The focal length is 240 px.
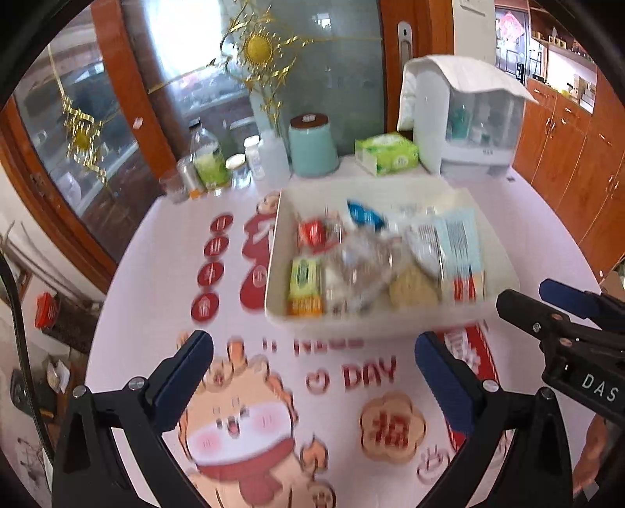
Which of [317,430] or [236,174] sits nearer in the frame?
[317,430]

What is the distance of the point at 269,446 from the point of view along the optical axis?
0.734 ft

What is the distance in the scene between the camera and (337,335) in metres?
0.273

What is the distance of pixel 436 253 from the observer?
28.5 centimetres

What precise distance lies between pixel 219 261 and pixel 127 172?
1462 millimetres

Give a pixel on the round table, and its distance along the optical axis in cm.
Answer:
(164, 250), 45.9 cm

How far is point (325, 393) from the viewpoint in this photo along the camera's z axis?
259 millimetres

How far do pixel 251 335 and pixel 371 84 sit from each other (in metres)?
0.608

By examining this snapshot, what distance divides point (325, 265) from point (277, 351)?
13.6 centimetres

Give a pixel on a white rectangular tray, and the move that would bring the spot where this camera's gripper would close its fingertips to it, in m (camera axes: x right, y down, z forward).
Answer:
[375, 322], offset (0.067, 0.025, 0.109)

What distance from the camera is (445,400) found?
7.2 centimetres

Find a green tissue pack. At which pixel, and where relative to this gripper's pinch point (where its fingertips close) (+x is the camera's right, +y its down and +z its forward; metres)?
(387, 153), offset (0.166, -0.276, 0.334)

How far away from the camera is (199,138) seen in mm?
450

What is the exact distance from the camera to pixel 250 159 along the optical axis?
1.694ft

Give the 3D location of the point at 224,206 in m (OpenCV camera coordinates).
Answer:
(-0.199, -0.135, 0.517)

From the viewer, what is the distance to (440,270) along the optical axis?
27.7 centimetres

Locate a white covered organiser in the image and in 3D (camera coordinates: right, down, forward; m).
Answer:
[465, 117], at (0.316, -0.302, 0.347)

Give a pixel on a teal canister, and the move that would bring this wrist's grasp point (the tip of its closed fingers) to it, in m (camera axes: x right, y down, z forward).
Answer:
[313, 147], offset (0.005, -0.287, 0.340)

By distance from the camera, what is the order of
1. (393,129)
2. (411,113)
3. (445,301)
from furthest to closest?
(393,129), (411,113), (445,301)

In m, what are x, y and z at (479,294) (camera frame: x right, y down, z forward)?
(0.218, 0.038, 0.256)

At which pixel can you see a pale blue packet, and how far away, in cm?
(459, 250), 28.1 cm

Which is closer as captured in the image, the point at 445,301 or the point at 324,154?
the point at 445,301

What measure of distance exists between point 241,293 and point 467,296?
326 millimetres
